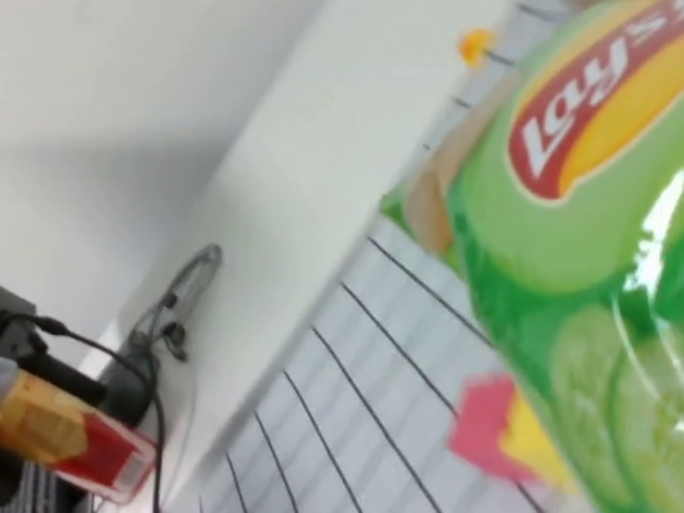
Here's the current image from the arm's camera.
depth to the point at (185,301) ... 37.7 inches
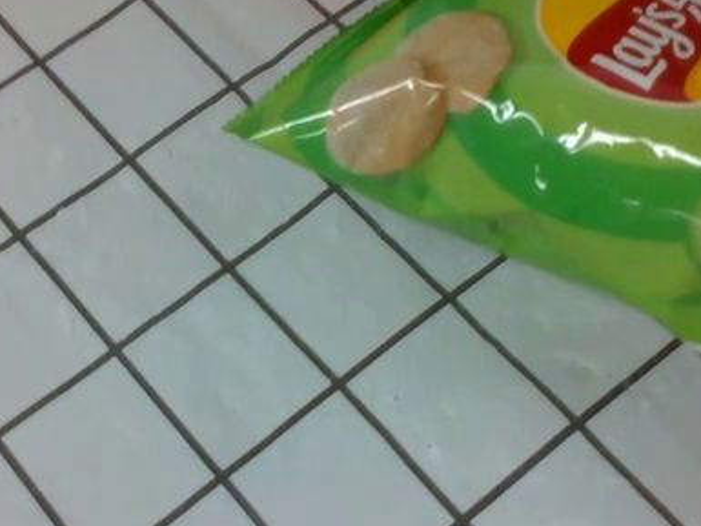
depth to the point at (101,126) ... 13.1 inches
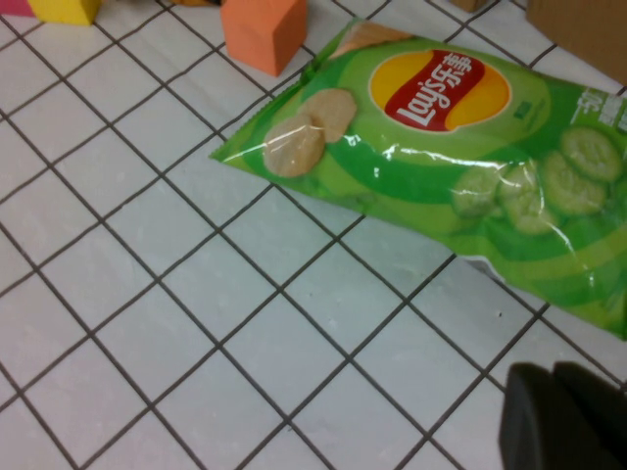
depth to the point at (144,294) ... 11.5 inches
